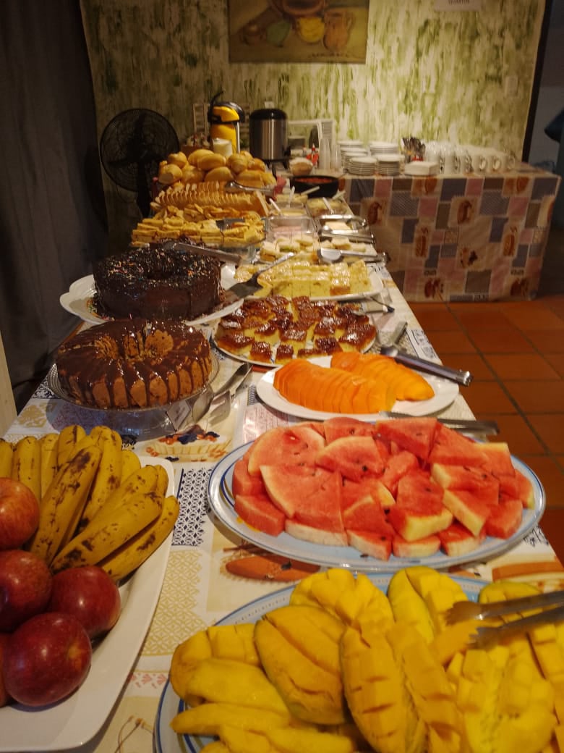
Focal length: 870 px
The overall length of the chocolate bundt cake at [134, 363] works out to 8.5 inches.
The overall length of the pile of bread rolls works out to 14.4 inches.
The overall length of the plate of watermelon at [375, 495] works out to 15.7 inches.
Of the banana at [64, 502] and the silver cake platter at [144, 416], the camera is farther from the silver cake platter.
Checking the white ceramic plate at [348, 552] against the pile of bread rolls, the one with less depth is the white ceramic plate.
Measured in 3D, the distance from the chocolate bundt cake at [134, 363] to the plate of watermelon at [375, 495] is 15.8 inches.
The camera sees the chocolate bundt cake at [134, 363] at a depth of 47.7 inches.
